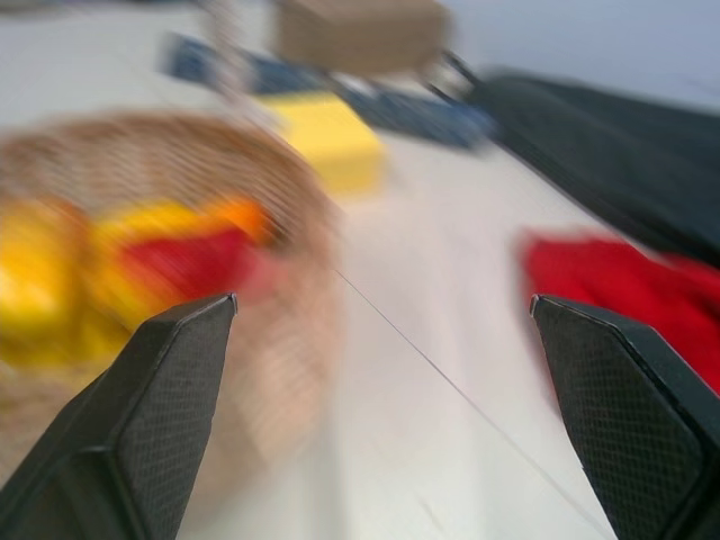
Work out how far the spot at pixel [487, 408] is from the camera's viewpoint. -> From where the picture was taken, the spot at pixel [487, 408] is about 25.8 centimetres away.
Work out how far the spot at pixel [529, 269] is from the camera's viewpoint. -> From where the picture was taken, the spot at pixel [529, 269] is about 35.1 centimetres away.
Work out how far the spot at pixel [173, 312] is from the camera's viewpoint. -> From where the picture was taken, the spot at pixel [173, 312] is about 8.2 centimetres away.
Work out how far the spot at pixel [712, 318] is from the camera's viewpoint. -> From where the picture was taken, the spot at pixel [712, 318] is about 30.0 centimetres away.
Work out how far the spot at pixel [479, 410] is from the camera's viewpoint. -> From where the picture was taken, the spot at pixel [479, 410] is about 25.7 centimetres away.
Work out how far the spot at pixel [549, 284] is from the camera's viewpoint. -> From where the picture was taken, the spot at pixel [549, 284] is about 33.7 centimetres away.
